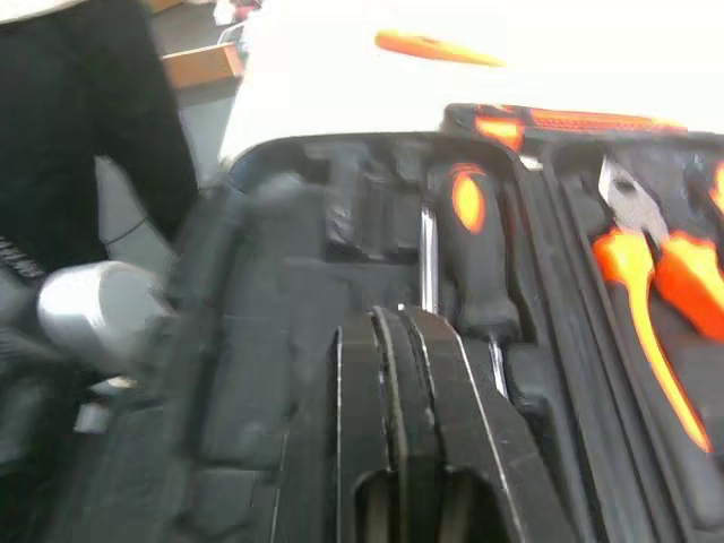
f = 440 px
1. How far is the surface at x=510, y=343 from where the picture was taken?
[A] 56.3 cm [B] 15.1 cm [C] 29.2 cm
[B] 15.1 cm
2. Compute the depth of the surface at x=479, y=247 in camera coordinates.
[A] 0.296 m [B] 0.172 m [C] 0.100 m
[B] 0.172 m
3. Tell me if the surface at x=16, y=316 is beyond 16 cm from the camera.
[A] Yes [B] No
[A] Yes
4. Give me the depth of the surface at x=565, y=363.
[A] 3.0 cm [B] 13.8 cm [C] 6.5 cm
[B] 13.8 cm
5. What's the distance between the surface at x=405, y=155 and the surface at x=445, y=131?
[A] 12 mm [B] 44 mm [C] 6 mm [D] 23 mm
[D] 23 mm
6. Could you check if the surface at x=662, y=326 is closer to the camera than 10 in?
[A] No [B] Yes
[B] Yes
